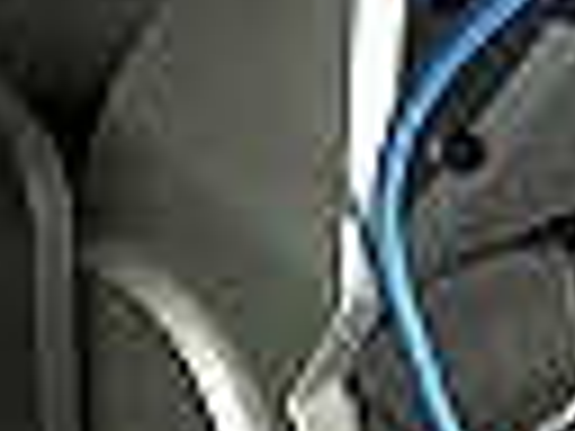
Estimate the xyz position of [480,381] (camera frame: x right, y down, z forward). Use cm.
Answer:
(4.8, 4.3, 21.5)

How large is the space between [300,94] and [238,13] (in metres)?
0.020

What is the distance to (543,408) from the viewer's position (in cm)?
25.0

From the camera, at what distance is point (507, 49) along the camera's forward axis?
0.150 m

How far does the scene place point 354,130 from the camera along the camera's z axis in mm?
150

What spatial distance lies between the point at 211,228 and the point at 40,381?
5.4 cm

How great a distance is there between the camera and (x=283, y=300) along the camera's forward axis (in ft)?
0.525

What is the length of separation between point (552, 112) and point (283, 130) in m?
0.048

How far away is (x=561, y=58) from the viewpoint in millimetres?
150

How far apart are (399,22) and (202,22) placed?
39 millimetres

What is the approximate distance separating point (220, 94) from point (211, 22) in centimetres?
1.4

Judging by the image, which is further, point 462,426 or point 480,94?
point 462,426

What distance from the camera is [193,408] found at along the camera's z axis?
0.548 feet

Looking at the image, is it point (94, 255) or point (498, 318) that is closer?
point (94, 255)

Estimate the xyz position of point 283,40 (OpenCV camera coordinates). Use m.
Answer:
(-0.002, -0.032, 0.154)

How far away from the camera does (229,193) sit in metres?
0.164

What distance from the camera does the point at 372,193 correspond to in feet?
0.494

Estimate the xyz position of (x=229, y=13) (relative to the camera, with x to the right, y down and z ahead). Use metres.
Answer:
(-0.012, -0.038, 0.159)

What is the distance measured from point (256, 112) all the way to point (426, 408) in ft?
0.268

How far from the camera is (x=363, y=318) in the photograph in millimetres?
158
